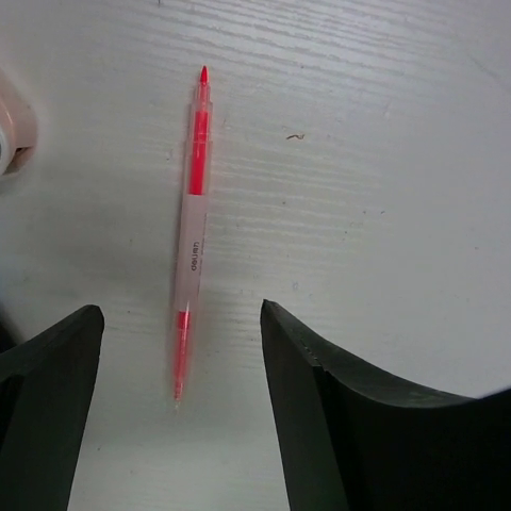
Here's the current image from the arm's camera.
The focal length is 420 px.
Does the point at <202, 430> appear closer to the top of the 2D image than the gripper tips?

No.

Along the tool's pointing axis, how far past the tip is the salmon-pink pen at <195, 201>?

4.3 cm ahead.

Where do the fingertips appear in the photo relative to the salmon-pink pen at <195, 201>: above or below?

The fingertips appear below the salmon-pink pen at <195, 201> in the photo.

